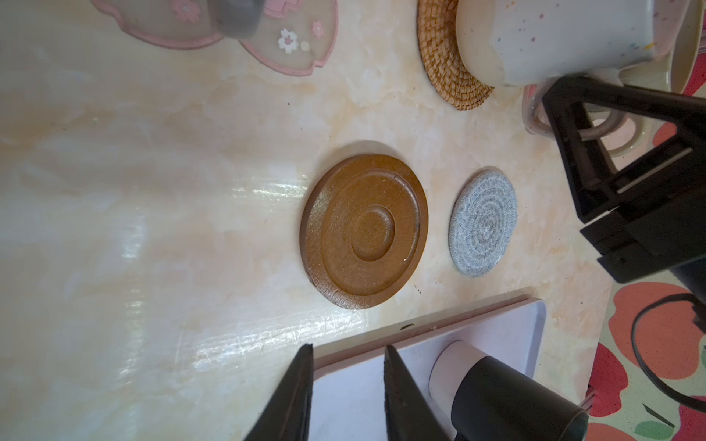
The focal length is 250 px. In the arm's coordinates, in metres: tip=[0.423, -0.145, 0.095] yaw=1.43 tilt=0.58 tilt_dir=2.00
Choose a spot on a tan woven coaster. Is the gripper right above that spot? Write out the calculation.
Tan woven coaster: pixel (457, 85)
Where the gripper would land: (285, 277)
Error right in the picture: about 0.147 m
Error up in the picture: about 0.132 m
Picture right, in the arm's axes = (cos(yaw), sin(yaw)) = (cos(1.43), sin(1.43)) = (0.140, 0.990)
Picture up, in the arm's axes = (-sin(yaw), cos(yaw)) = (-0.990, 0.140)
Move = error right * picture right + error up * picture up = 0.147 * (0.140, 0.990) + 0.132 * (-0.990, 0.140) = (-0.110, 0.164) m
New position = tip + move = (0.423, -0.145) + (-0.110, 0.164) = (0.313, 0.019) m
Distance to move = sqrt((-0.110)^2 + 0.164^2) = 0.197 m
Lined up (within 0.02 m)? 0.197 >= 0.02, so no
